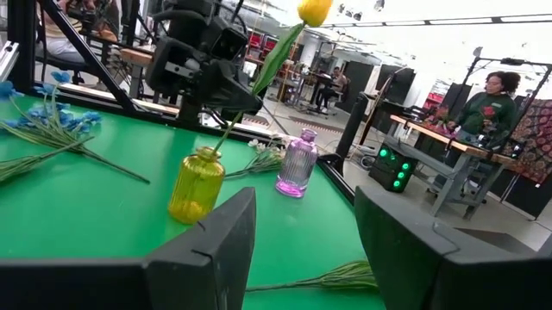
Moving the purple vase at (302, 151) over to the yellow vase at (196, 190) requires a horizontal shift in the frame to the left.
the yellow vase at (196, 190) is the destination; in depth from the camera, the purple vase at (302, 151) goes closer
